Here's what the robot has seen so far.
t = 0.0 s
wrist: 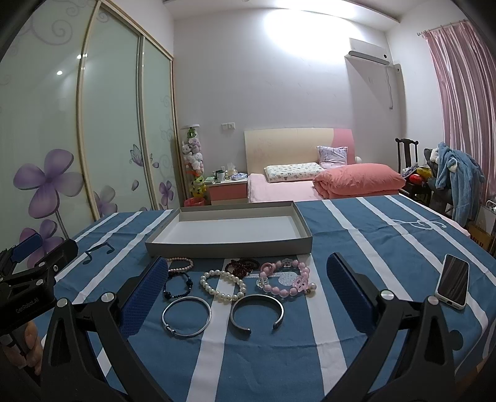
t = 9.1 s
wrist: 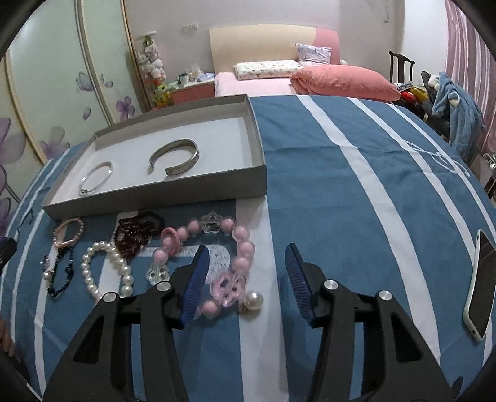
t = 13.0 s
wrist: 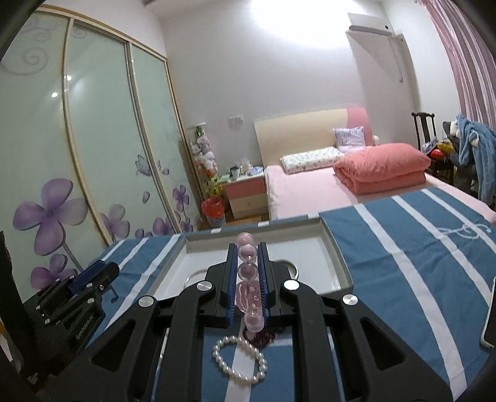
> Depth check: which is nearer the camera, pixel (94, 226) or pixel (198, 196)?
Pixel (94, 226)
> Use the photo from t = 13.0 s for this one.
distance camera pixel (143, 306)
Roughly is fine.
6 cm
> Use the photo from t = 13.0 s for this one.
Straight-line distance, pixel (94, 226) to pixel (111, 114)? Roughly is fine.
82 cm
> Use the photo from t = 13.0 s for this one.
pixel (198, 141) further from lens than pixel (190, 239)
Yep
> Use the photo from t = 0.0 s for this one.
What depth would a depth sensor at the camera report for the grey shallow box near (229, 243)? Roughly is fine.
33 cm
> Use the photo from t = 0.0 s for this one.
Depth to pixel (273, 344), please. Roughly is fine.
17 cm
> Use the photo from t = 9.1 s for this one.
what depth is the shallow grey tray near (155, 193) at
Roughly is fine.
16 cm
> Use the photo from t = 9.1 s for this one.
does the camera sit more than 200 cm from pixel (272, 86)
Nope
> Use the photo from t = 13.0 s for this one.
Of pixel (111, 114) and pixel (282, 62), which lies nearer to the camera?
Pixel (111, 114)
